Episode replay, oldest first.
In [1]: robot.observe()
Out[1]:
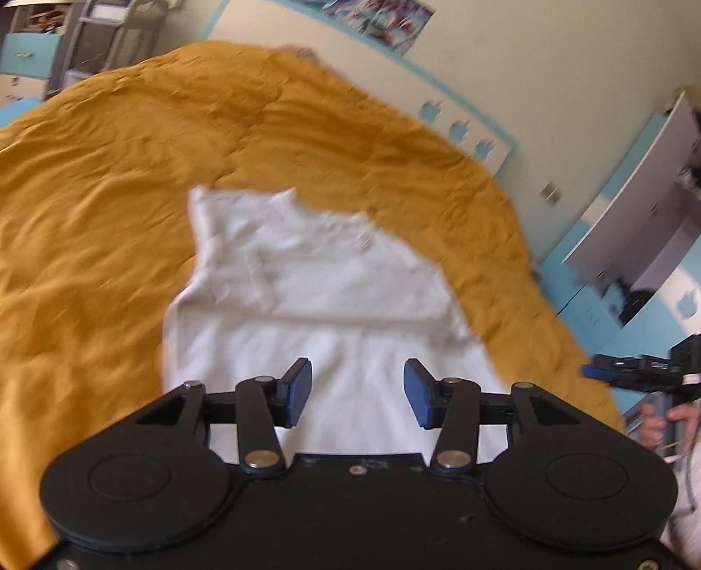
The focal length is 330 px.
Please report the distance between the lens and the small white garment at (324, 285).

approximately 44.3cm

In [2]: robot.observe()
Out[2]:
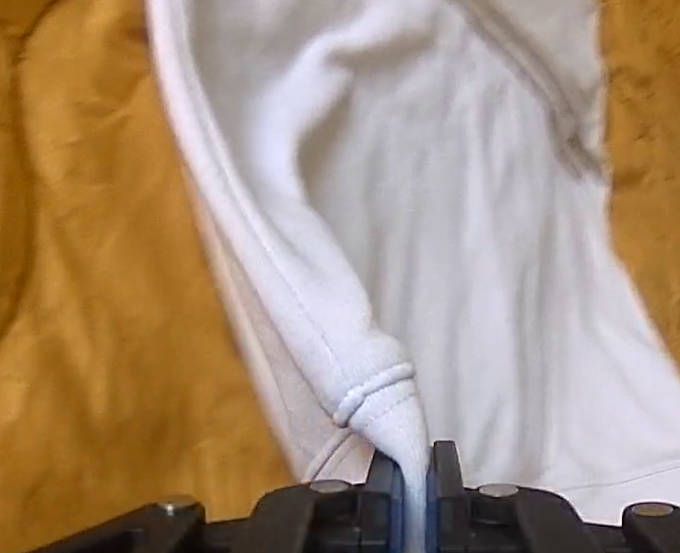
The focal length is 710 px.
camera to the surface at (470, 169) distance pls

approximately 34.3cm

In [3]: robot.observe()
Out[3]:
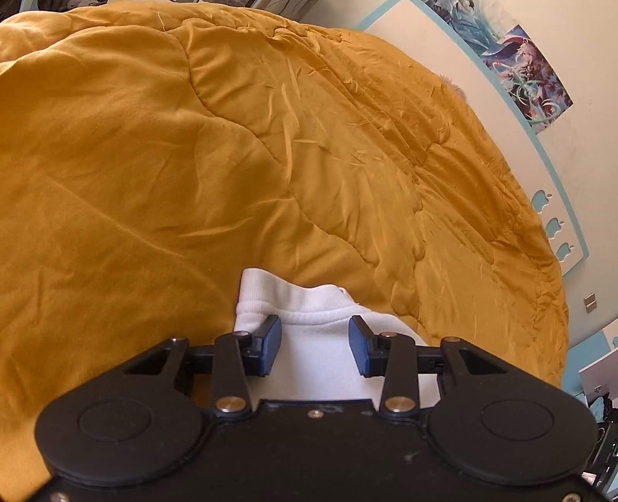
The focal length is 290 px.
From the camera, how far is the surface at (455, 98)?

approximately 64.5cm

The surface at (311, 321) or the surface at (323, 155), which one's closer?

the surface at (311, 321)

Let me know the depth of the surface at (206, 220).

approximately 12.0cm

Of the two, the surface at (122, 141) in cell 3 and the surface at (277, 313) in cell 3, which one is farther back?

the surface at (277, 313) in cell 3

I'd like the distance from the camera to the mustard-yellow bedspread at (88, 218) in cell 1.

approximately 25.5cm

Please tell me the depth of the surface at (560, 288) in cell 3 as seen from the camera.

approximately 92.2cm

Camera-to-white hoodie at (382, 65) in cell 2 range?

approximately 28.8cm

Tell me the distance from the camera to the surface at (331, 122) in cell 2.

approximately 25.3cm

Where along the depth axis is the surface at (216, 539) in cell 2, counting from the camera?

approximately 9.2cm

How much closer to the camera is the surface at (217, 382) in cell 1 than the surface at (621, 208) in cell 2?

35.3cm

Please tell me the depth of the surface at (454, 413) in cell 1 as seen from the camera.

approximately 7.9cm

